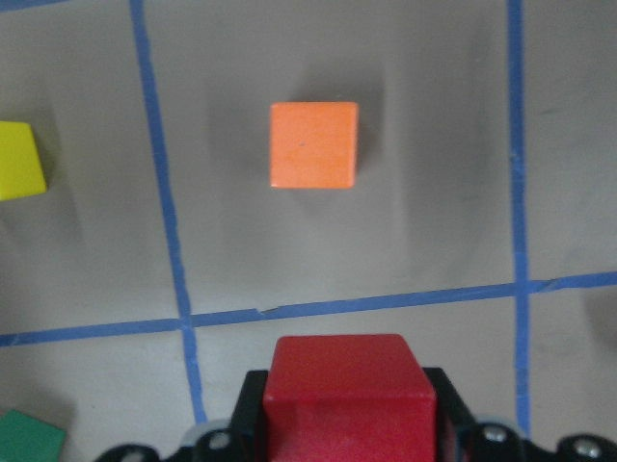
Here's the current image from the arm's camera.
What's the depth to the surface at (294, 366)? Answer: It's about 5.7 inches away.
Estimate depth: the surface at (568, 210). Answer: Roughly 12.0 inches.
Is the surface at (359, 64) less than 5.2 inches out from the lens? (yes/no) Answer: no
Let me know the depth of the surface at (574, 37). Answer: Maybe 11.2 inches.
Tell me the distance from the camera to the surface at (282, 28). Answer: About 11.5 inches from the camera.
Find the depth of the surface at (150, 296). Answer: Somewhere near 13.1 inches.
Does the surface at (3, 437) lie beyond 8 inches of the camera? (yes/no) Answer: yes
